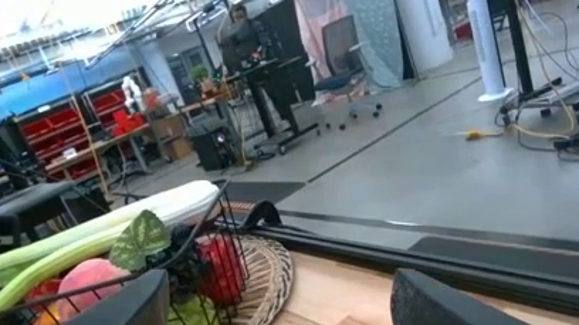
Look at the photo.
<question>What is the forward (approach-axis) distance from the jaw tips to the basket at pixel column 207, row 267? No need to be exact.</question>
<answer>0.31 metres ahead.</answer>
<question>What is the lateral distance, with direction, from the gripper tips to the basket? No need to be exact.</question>
<answer>For the basket: 0.04 metres left.</answer>
